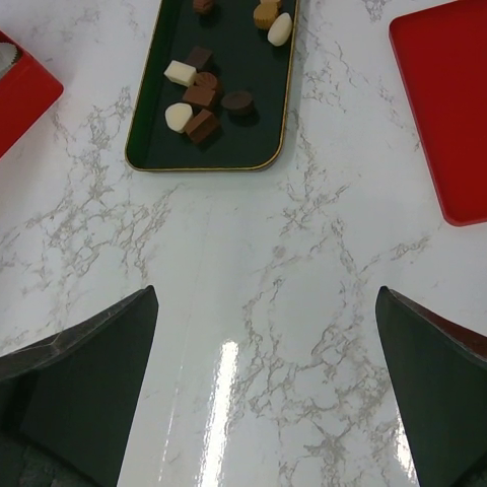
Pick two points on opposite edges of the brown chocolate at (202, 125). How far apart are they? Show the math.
Real size ~ 3.4 cm
Edge pixels: (190, 136), (214, 116)
Size in the image = sqrt((214 - 190)**2 + (136 - 116)**2) = 31 px
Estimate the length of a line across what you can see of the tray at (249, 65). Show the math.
Real size ~ 17.7 cm
Edge pixels: (143, 77), (287, 92)
Size in the image = sqrt((287 - 143)**2 + (92 - 77)**2) = 145 px
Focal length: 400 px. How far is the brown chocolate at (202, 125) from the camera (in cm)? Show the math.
Depth = focal length * real size / size in the image = 400 * 3.4 / 31 = 43.9 cm
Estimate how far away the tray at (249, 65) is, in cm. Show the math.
Depth = focal length * real size / size in the image = 400 * 17.7 / 145 = 48.8 cm
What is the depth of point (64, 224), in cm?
46.2
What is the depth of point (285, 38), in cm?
45.4
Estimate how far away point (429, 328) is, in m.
0.103
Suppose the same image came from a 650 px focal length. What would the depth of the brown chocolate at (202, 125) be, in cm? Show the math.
Depth = focal length * real size / size in the image = 650 * 3.4 / 31 = 71.3 cm
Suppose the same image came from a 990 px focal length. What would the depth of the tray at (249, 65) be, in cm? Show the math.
Depth = focal length * real size / size in the image = 990 * 17.7 / 145 = 120.8 cm
